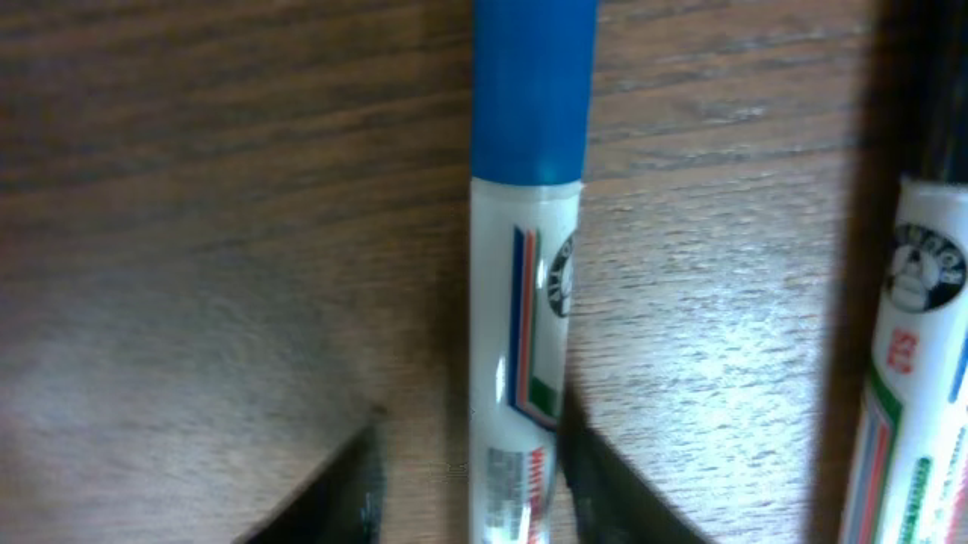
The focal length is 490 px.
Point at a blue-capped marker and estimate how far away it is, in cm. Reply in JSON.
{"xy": [533, 32], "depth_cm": 5.6}
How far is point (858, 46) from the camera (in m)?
0.068
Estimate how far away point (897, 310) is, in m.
0.074
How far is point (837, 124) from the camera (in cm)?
7.2
